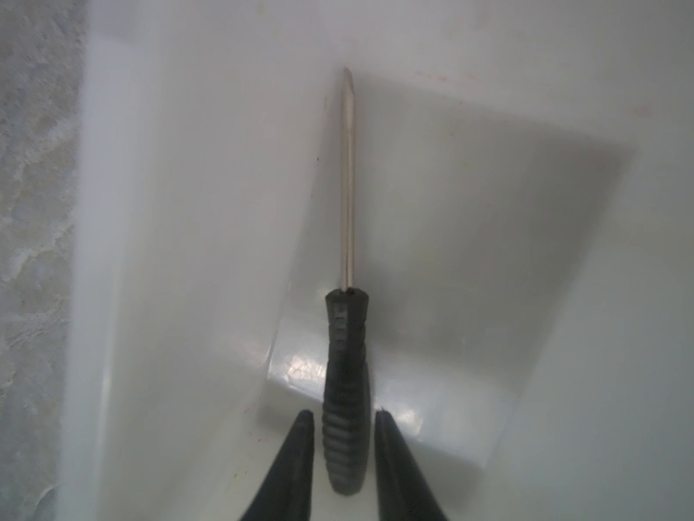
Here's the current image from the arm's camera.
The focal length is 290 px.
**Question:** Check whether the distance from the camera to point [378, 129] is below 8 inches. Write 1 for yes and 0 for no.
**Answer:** 1

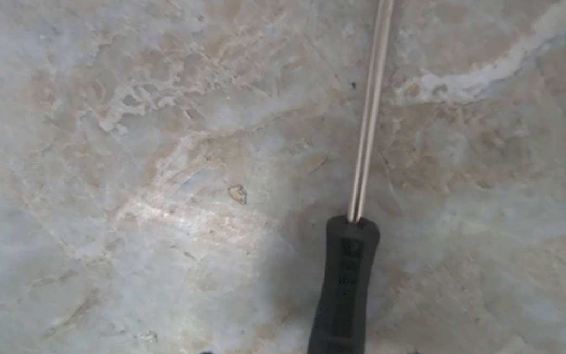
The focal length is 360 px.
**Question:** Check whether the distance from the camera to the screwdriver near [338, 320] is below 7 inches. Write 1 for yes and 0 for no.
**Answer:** 1

